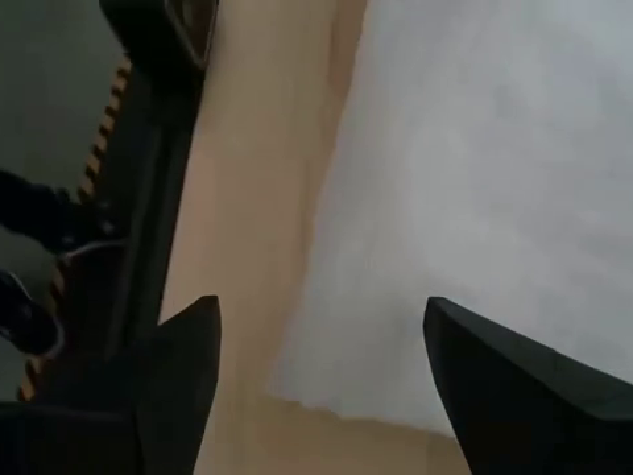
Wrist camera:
(1) Estimate the extra distance from the camera to point x=211, y=38 compared with point x=543, y=330. (Unit: mm)
Solution: 37mm
(2) Can you tell how far point x=492, y=227 is from the camera? (Unit: mm)
Solution: 173mm
(3) Guess how far point x=371, y=350 is from the lens. (Unit: mm)
Solution: 161mm
(4) camera to point x=595, y=217 distance pls
(Unit: mm)
Solution: 173mm
